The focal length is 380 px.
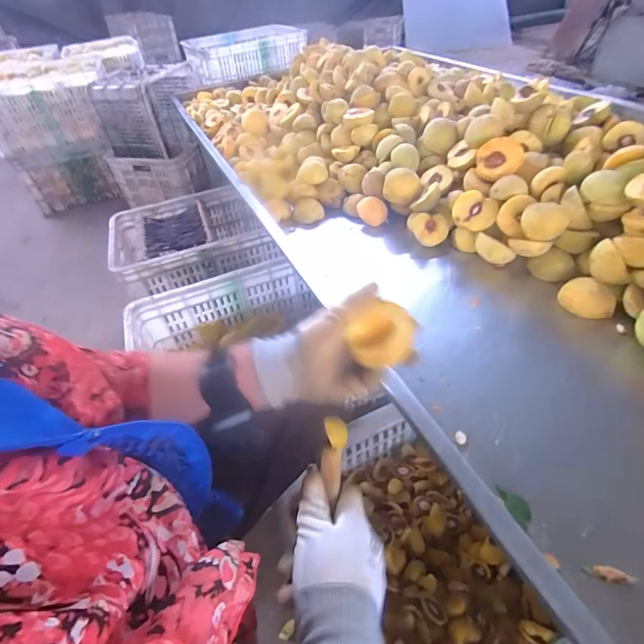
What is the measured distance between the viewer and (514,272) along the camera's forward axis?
658 millimetres

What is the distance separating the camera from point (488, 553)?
55.3cm

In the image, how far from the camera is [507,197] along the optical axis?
639mm

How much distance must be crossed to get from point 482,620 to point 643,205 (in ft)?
2.02

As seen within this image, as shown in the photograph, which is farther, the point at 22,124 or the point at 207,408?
the point at 22,124

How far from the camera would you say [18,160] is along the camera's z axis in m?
1.55

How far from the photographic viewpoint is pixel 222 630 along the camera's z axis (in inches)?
8.96

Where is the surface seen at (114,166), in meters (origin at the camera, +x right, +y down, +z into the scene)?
(-0.822, -0.615, 1.500)

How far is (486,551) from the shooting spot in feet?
1.82

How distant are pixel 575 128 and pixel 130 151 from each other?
4.839 ft

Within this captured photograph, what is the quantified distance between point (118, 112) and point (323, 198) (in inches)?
40.77

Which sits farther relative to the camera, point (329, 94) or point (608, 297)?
point (329, 94)

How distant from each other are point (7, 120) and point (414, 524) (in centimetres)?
191.4

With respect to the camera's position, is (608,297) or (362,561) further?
(608,297)

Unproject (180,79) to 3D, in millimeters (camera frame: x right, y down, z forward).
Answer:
(-579, -991, 1553)

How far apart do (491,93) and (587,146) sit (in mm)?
356

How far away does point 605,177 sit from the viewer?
58.7 centimetres

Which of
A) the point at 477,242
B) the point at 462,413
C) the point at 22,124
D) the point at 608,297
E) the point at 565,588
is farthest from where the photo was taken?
the point at 22,124

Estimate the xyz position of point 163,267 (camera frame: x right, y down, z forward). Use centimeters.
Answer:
(-41.6, -14.2, 99.3)

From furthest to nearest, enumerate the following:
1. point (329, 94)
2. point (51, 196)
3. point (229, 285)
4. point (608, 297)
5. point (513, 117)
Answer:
point (51, 196) > point (329, 94) > point (229, 285) > point (513, 117) > point (608, 297)

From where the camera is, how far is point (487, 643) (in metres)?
0.47

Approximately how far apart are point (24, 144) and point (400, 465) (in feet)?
6.08

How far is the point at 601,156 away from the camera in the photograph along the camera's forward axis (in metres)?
0.67
